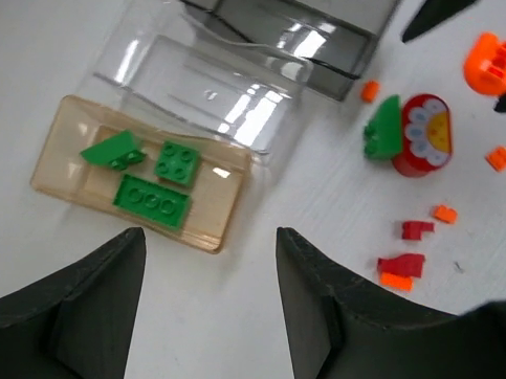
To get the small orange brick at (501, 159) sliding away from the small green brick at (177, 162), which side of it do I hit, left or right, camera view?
Left
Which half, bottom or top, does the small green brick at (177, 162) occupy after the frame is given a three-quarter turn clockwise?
Bottom
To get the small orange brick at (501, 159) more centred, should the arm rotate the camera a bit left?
No
